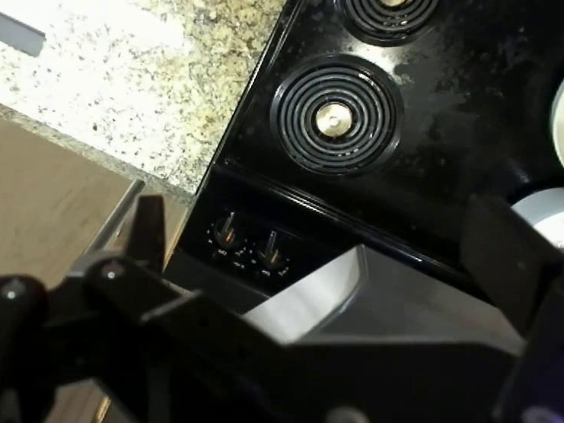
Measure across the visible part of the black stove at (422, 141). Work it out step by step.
Physical size ≈ 53.7 cm
Opposite edges: (258, 64), (529, 192)
Size in the image = √((529 − 258)² + (192 − 64)²) = 300 px
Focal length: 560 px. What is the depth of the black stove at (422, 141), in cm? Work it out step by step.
Depth = focal length × physical size / size in the image = 560 × 53.7 / 300 = 100.2 cm
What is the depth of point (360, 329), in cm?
21.4
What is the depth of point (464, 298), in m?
0.237
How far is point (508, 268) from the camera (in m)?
0.138
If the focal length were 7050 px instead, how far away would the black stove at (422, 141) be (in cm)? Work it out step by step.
Depth = focal length × physical size / size in the image = 7050 × 53.7 / 300 = 1262.0 cm
